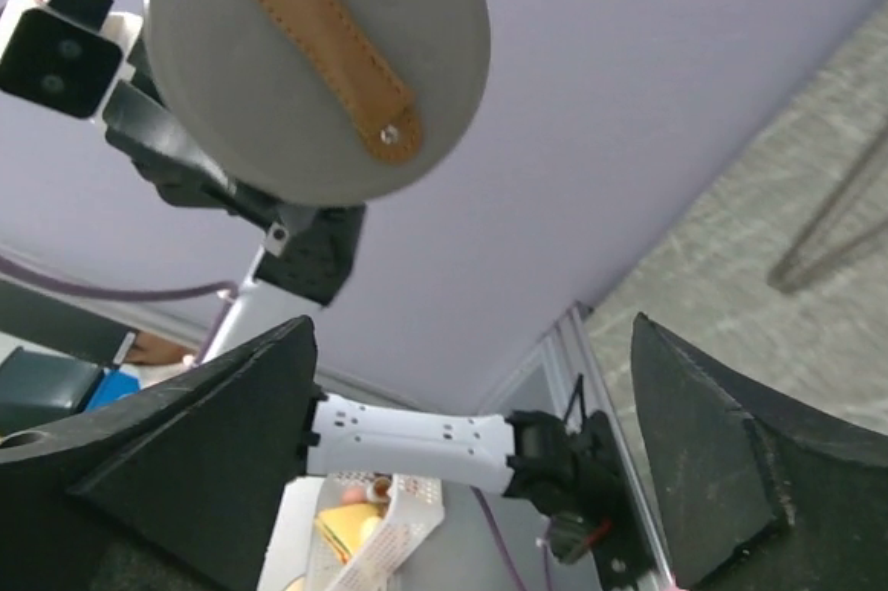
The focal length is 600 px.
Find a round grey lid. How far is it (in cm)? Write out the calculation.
Position in the image: (251, 100)
Edges: (149, 49), (489, 49)
Size in pixels = 489 - 149 = 340 px
Real size: about 10.2 cm
Depth = focal length * real size / size in pixels = 600 * 10.2 / 340 = 18.0 cm
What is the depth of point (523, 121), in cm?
72.8
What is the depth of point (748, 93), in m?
0.736
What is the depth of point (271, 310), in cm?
43.0
